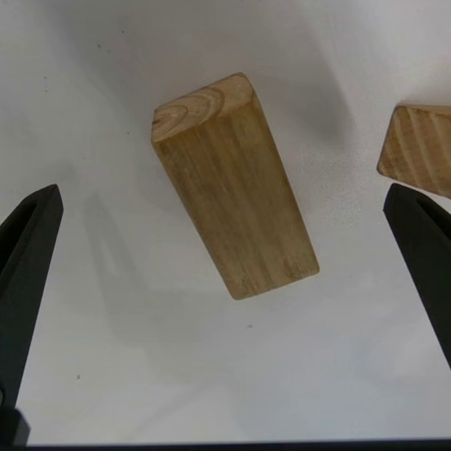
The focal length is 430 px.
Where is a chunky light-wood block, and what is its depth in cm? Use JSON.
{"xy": [210, 138], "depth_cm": 10.8}
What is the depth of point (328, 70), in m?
0.129
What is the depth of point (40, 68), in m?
0.125
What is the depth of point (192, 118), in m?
0.111
